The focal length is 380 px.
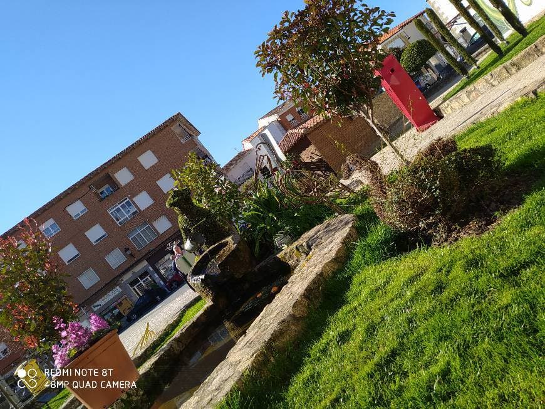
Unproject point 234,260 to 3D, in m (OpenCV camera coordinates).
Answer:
(-0.67, 0.99, 6.68)

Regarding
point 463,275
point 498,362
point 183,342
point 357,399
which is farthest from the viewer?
point 183,342

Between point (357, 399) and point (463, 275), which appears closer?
point (357, 399)

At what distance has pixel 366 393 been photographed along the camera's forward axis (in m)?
2.28

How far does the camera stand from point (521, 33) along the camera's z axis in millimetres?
19875

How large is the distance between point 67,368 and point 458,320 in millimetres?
4209

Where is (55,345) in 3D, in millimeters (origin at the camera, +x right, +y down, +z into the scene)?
(-3040, 1979, 5309)

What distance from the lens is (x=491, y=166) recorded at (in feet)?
12.6

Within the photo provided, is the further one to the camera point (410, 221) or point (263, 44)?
point (263, 44)

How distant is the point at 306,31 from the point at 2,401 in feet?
68.7

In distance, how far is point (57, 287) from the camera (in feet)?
31.1

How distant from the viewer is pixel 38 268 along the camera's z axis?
30.3ft

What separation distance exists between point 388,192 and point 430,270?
111cm

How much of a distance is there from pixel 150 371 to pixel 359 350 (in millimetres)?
3493

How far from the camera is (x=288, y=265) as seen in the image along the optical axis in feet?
21.6

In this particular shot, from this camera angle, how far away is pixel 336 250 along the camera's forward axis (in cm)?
467

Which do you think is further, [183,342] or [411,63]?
[411,63]

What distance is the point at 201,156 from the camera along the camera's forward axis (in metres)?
40.3

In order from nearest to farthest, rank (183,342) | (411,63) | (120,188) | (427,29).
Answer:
(183,342) < (427,29) < (411,63) < (120,188)

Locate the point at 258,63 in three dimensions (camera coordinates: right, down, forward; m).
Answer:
(-0.25, -2.46, 6.61)

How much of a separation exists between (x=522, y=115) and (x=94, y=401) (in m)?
7.00

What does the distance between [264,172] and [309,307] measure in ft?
25.5

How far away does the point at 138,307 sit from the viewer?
25.1m
